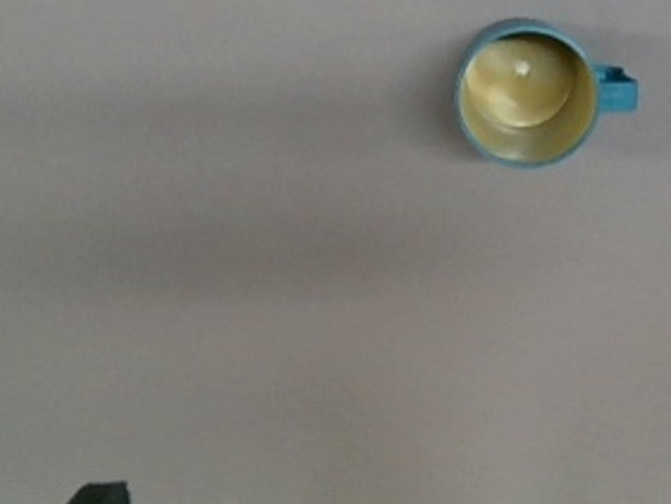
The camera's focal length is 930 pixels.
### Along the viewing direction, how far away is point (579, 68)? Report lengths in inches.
22.1 inches

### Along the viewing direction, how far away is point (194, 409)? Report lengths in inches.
28.4 inches

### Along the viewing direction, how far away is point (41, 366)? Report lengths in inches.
28.7 inches

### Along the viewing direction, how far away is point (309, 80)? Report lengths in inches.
24.5 inches

